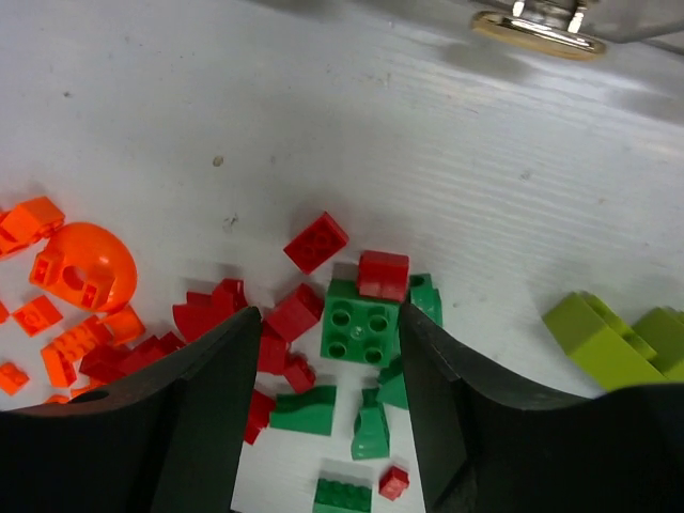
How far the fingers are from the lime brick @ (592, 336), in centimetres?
10.2cm.
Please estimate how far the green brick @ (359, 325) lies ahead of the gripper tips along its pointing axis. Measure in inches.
0.6in.
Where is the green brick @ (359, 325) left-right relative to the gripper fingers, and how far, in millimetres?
Right 12mm.
